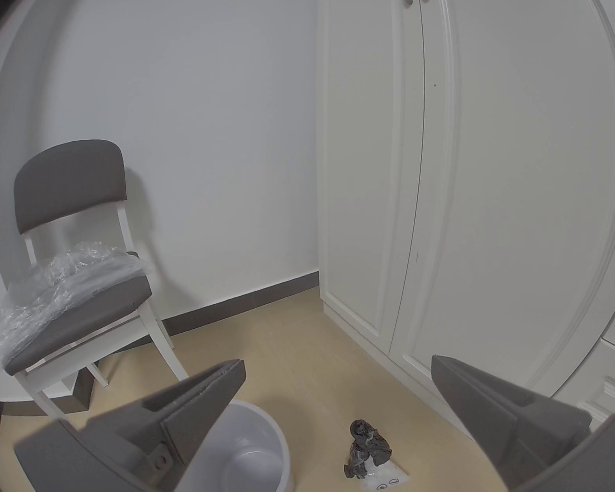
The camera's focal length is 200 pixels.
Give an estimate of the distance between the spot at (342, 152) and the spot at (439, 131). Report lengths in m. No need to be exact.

I'd say 0.29m.

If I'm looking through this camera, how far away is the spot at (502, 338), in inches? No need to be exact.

It's 9in away.

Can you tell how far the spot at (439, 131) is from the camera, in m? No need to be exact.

Somewhere near 0.29m.

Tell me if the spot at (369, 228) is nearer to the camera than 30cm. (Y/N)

N

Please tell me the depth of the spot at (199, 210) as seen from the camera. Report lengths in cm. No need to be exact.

Roughly 73cm from the viewpoint.

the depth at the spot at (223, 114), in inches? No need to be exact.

26in.

